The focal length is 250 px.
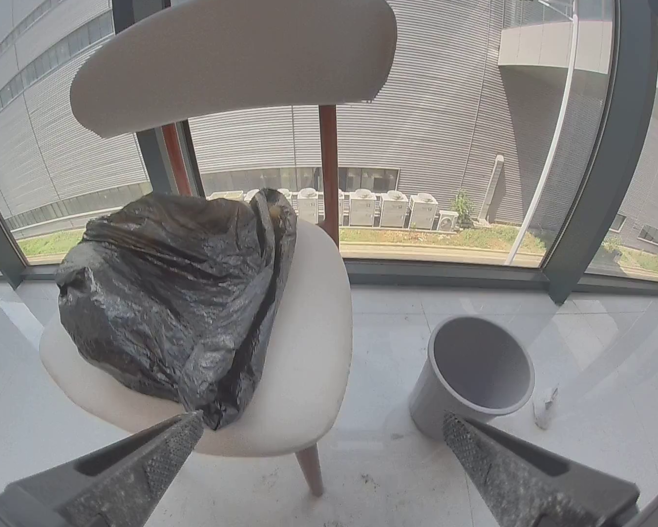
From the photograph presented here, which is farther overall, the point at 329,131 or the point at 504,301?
the point at 504,301

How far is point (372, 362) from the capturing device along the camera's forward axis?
681 millimetres

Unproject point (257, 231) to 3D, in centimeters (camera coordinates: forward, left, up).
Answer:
(32.7, 9.4, 4.3)

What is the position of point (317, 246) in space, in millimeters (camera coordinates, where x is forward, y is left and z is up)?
(353, 16, 24)

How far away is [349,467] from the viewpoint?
0.448 meters

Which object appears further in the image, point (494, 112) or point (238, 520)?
point (494, 112)

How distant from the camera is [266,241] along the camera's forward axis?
0.286 m

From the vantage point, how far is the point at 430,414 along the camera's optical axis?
43.8 centimetres

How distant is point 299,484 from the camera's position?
0.411 meters

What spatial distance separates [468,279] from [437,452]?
65.1cm

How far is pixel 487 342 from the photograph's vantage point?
0.495 m

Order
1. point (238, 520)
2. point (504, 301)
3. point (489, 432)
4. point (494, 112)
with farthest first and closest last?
point (504, 301), point (494, 112), point (238, 520), point (489, 432)

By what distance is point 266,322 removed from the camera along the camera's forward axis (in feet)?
0.651

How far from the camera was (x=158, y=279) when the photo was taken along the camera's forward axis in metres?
0.237

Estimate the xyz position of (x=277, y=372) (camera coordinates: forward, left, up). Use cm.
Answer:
(18.5, 4.0, -8.5)

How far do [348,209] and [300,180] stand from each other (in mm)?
190

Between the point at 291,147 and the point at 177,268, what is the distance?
0.606 m

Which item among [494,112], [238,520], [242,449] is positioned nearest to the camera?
[242,449]

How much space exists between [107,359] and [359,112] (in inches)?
30.94

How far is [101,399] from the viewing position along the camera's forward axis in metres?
0.153

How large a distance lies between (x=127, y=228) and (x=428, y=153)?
0.799 metres

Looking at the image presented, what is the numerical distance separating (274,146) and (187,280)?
61.7 cm

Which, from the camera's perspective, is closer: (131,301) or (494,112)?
(131,301)
